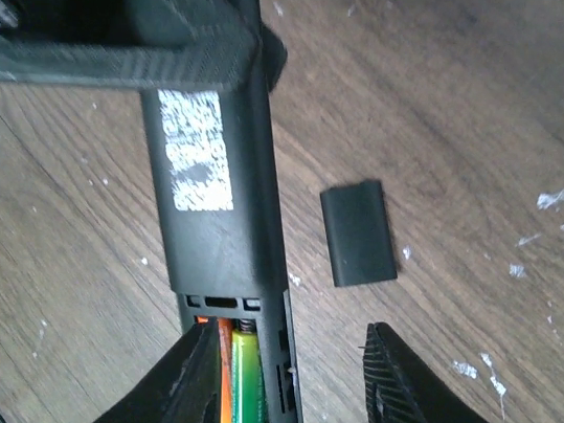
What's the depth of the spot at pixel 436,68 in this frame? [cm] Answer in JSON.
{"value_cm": 24.3}
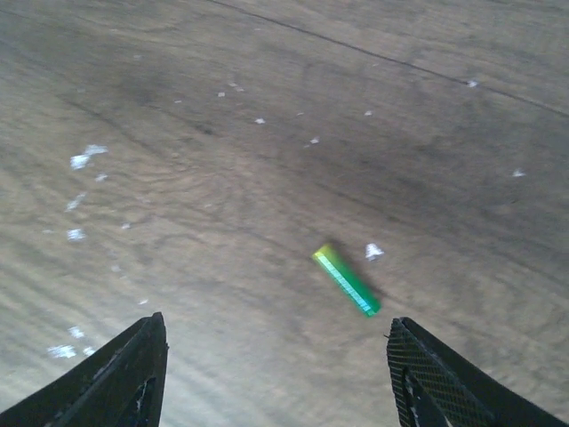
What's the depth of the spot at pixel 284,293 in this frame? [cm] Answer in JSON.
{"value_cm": 18.7}
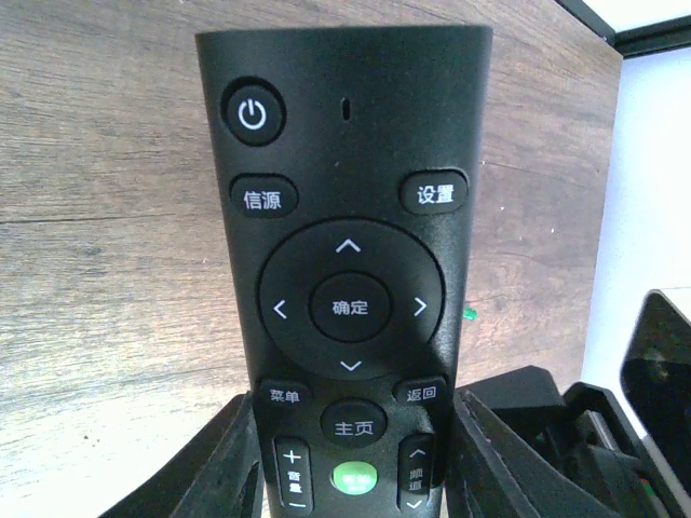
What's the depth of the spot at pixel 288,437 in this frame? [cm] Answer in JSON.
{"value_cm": 8.3}
